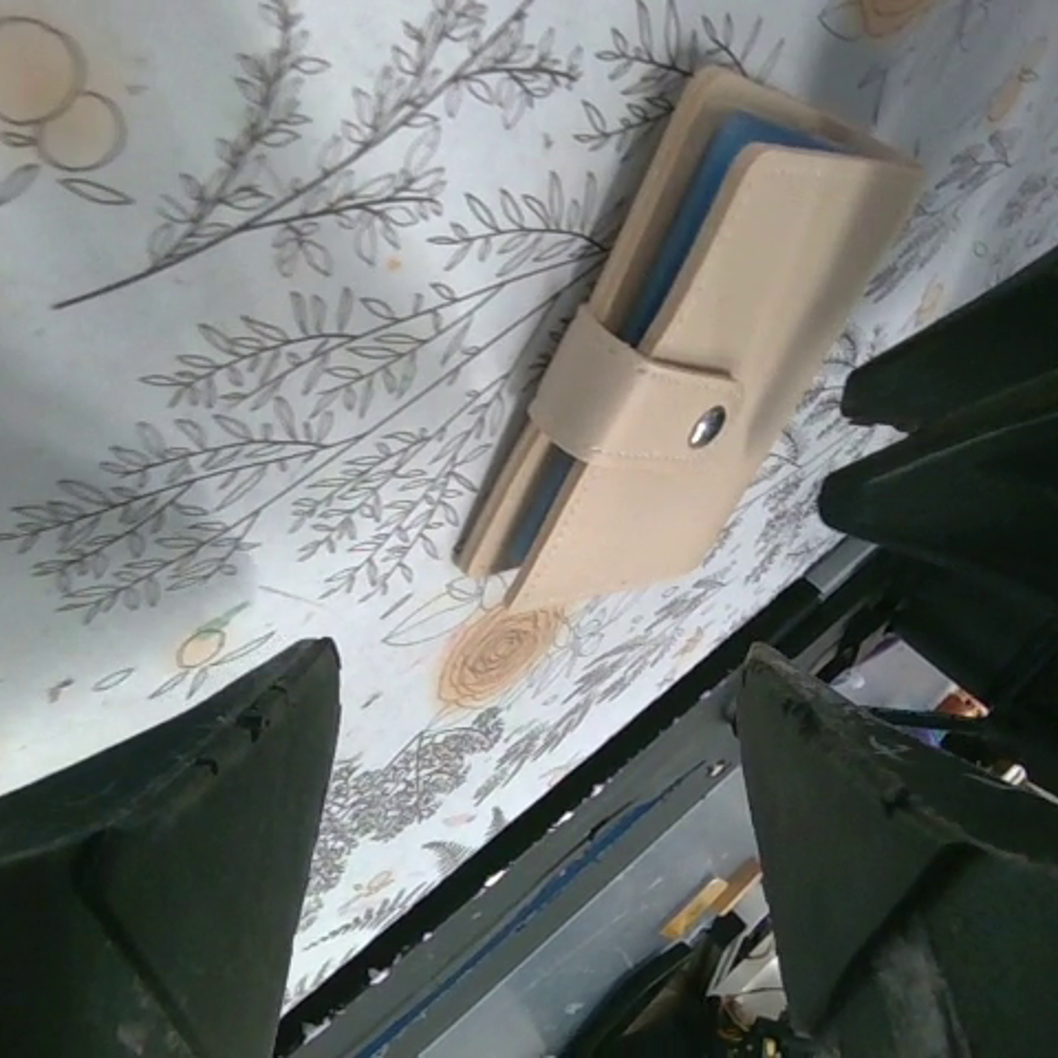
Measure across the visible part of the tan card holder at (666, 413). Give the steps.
True size ≈ 11.0 cm
Edges: (572, 601), (818, 110)
Size in pixels = sqrt((818 - 572)^2 + (601 - 110)^2) = 549 px
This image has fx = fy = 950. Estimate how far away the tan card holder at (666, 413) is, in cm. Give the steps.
Distance = focal length * true size / size in pixels = 950 * 11.0 / 549 = 19.0 cm
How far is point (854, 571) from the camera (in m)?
0.401
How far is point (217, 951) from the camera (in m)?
0.094
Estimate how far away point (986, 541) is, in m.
0.190
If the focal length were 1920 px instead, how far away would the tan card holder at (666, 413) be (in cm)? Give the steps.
Distance = focal length * true size / size in pixels = 1920 * 11.0 / 549 = 38.5 cm
